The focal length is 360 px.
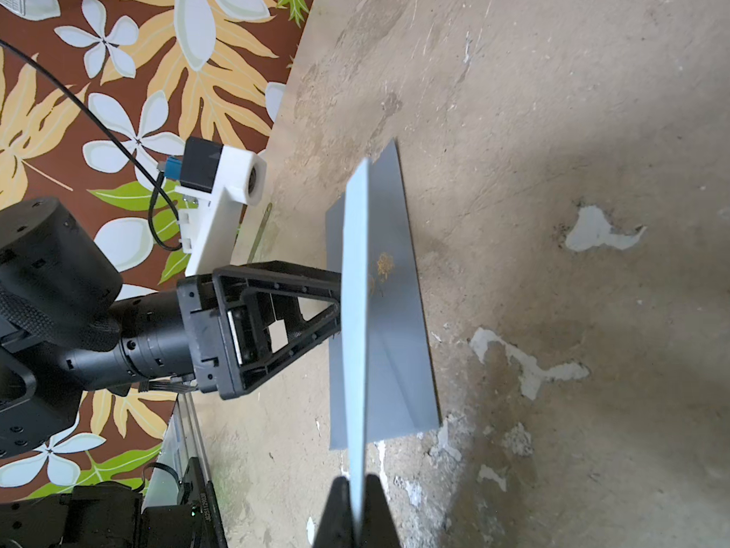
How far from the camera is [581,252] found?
0.175 meters

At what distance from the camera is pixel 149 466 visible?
2.246 ft

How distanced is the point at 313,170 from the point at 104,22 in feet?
1.277

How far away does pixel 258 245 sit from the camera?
53.5cm

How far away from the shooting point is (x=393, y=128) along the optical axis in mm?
327

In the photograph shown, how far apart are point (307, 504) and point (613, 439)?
0.771ft

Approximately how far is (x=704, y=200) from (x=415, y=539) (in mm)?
203

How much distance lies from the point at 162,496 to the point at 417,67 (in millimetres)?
702

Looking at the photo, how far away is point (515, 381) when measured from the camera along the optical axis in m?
0.182

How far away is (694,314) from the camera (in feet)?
0.450

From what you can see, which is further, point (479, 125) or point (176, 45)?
point (176, 45)

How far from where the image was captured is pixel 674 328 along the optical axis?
0.140 metres

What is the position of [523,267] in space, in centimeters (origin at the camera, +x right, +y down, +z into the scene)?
(8.3, -0.3, 19.5)

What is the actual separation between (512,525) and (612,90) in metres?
0.198

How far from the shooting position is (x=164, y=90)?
22.70 inches

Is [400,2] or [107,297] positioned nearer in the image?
[107,297]

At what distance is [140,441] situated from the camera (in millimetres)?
666

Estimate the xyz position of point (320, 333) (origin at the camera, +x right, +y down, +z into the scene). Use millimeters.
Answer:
(-26, 33, 207)

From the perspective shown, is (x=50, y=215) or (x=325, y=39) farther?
(x=325, y=39)

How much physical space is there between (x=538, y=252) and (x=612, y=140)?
0.057m

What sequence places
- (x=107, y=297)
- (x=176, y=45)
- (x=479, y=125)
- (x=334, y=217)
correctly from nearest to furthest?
(x=107, y=297), (x=479, y=125), (x=334, y=217), (x=176, y=45)

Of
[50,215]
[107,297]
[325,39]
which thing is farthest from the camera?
[325,39]

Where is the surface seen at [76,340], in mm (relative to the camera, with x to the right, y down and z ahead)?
(-172, 37, 208)
